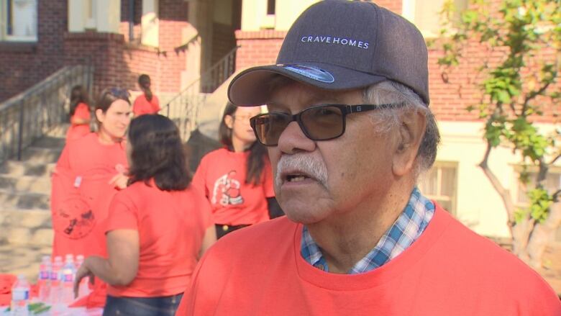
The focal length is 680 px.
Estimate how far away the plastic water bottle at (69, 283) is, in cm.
443.8
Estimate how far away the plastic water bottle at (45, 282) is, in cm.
448.4
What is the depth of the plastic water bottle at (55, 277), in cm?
444.5
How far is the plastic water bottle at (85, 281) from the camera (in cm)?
464.1
